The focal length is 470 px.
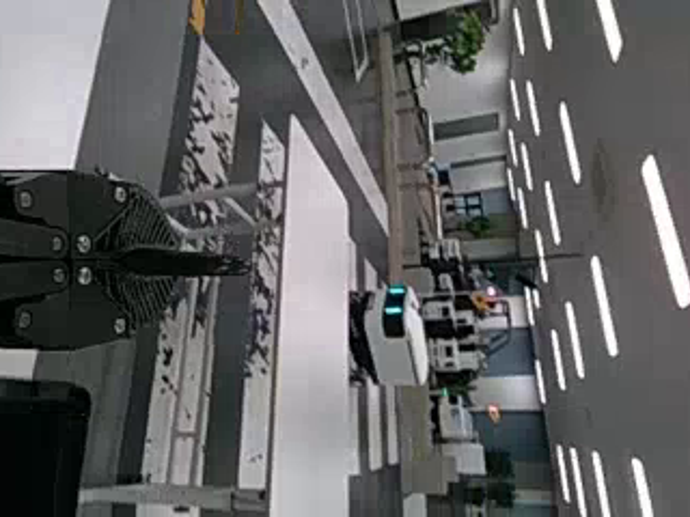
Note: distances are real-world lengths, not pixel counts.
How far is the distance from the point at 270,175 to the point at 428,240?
613.8 centimetres

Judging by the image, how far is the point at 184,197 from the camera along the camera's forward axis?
166.1 cm

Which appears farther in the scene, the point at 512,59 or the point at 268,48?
the point at 512,59

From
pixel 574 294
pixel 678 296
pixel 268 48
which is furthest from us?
pixel 574 294

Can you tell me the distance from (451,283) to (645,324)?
440.7cm

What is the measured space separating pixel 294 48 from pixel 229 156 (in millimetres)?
1578

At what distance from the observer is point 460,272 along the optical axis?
29.075ft

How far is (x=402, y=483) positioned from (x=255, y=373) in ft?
13.896

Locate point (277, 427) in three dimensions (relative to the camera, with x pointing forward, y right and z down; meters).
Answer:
(1.084, -0.160, 0.394)

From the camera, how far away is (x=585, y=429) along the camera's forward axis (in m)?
7.576

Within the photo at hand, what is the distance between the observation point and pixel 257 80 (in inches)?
115.45

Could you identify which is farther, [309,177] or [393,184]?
[393,184]

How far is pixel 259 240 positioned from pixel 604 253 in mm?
4563

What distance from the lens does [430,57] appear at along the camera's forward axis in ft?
25.836

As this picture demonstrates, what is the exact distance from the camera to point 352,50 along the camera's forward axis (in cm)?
574.9

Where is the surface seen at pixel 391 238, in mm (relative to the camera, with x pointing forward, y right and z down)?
(6806, 653, -296)

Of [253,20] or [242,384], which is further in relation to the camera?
[253,20]

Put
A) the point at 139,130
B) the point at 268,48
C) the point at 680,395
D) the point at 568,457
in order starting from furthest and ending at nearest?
1. the point at 568,457
2. the point at 680,395
3. the point at 268,48
4. the point at 139,130

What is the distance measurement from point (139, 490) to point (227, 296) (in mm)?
1095

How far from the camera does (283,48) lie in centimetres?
344.5

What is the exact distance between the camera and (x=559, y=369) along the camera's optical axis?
30.557ft

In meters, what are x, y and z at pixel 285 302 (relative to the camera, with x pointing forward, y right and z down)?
(1.204, -0.155, 0.114)

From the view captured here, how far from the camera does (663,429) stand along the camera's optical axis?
4360 millimetres
